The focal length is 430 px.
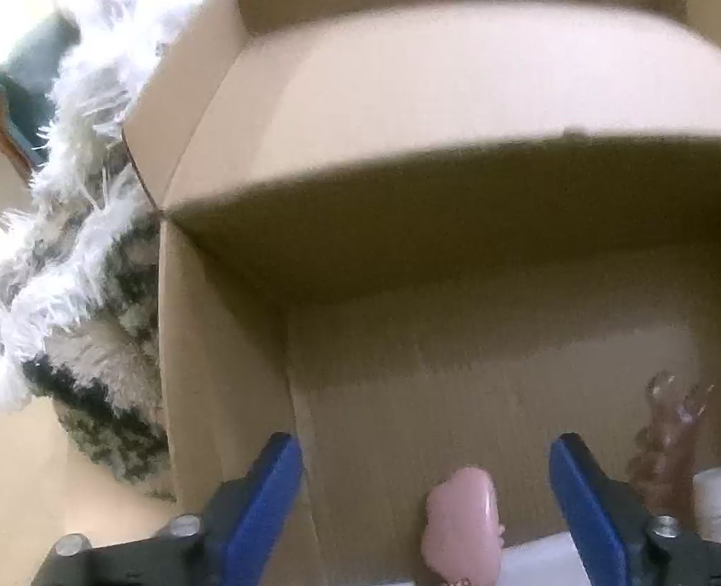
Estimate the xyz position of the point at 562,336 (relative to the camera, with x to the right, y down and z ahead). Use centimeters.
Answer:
(9.6, 2.0, 19.0)

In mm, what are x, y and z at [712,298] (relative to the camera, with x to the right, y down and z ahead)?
(191, 0, 181)

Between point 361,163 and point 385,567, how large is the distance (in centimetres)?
16.8

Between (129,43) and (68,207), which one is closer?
(129,43)

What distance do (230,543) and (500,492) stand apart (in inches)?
5.56

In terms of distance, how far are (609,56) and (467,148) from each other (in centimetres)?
10.1

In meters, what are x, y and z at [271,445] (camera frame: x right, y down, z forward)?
(-0.024, 0.039, 0.108)

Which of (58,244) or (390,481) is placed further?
(58,244)

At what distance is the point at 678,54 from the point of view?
0.146 meters

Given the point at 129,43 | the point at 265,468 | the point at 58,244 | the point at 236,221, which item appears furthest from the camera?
the point at 58,244

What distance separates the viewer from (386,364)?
0.200 meters

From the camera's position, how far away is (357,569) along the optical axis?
0.171 m

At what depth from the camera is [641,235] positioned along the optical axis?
179 millimetres

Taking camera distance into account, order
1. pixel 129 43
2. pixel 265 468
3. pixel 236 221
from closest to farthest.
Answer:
pixel 265 468 → pixel 236 221 → pixel 129 43

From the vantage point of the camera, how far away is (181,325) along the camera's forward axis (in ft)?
0.389

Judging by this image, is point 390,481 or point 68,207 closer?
point 390,481

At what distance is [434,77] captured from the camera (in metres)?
0.140

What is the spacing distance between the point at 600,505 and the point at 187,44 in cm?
20.8

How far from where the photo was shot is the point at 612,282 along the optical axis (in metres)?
0.194

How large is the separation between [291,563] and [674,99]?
23.0 cm

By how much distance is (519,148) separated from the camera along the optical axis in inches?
4.40

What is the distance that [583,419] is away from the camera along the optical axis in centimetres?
17.6

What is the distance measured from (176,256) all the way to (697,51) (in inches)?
10.09
